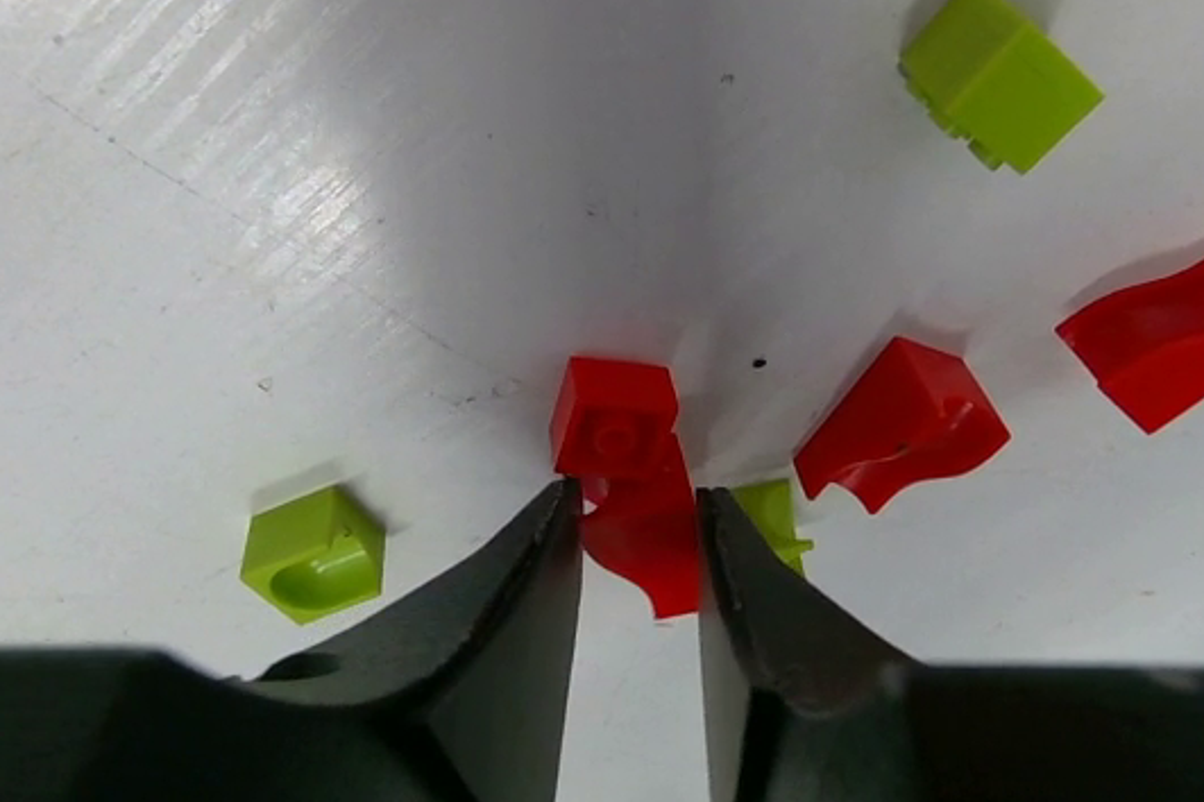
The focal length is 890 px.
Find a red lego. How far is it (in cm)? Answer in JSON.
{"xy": [626, 467], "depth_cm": 14.0}
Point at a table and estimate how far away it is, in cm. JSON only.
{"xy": [291, 139], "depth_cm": 10.6}
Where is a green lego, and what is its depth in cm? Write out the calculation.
Location: (998, 71)
Edge pixels: (931, 18), (1056, 143)
Apparent size = √((1056 − 931)² + (143 − 18)²) = 177 px
True size ≈ 2.2 cm
Depth = focal length × true size / apparent size = 890 × 2.2 / 177 = 11.1 cm
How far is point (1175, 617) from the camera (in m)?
0.23
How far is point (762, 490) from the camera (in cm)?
16.5
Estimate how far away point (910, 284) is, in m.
0.14
